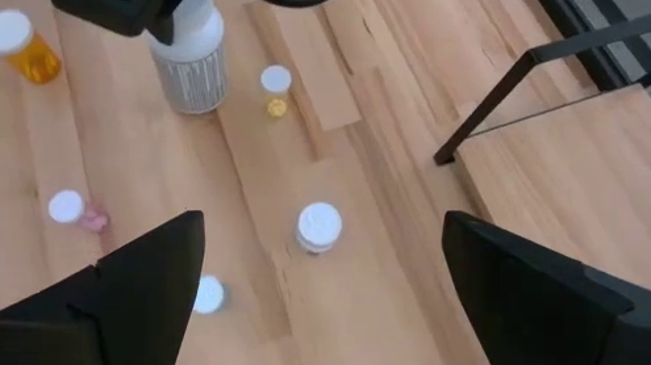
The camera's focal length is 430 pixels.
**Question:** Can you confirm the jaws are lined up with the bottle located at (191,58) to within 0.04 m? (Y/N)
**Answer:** N.

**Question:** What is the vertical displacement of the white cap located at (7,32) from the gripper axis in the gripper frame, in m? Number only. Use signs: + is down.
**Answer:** -0.025

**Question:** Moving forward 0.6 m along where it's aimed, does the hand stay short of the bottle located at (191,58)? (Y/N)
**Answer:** N.

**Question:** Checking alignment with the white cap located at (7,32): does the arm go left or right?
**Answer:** left

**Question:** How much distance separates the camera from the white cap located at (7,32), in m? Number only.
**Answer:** 0.385

